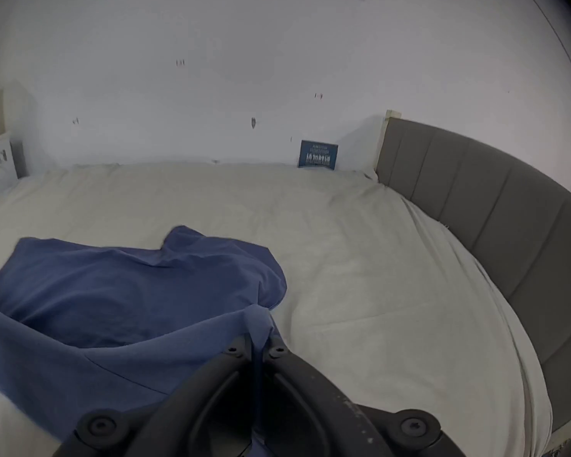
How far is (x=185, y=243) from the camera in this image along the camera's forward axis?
0.315m

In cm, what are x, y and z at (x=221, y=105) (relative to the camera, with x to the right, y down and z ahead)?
(-26.3, -54.0, 83.2)

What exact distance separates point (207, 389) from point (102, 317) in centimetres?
28.1

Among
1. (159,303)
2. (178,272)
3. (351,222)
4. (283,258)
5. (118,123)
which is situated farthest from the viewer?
(118,123)

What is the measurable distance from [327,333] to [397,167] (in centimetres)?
72.9

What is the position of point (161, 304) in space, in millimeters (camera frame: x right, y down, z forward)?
(-164, 100, 247)

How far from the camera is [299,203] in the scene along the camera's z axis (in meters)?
0.578

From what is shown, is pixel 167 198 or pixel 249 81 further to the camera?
pixel 249 81

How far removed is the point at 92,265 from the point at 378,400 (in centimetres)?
47.9

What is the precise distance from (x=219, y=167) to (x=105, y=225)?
51.6 cm

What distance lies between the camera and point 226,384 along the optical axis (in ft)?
0.203

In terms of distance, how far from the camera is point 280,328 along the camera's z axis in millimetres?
261

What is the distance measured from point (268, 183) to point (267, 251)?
39.8cm

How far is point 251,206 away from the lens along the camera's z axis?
53.1cm

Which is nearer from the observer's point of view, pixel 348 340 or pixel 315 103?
pixel 348 340

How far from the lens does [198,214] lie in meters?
0.468

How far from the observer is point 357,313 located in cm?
29.3

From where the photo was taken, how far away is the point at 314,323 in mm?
273

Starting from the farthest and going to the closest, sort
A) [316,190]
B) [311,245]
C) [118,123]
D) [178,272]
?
[118,123] → [316,190] → [311,245] → [178,272]

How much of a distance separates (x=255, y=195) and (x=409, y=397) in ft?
1.823

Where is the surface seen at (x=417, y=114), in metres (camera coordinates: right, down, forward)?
(0.686, -0.585, 0.900)

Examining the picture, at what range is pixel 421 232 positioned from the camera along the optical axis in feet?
1.625

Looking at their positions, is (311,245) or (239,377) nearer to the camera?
(239,377)
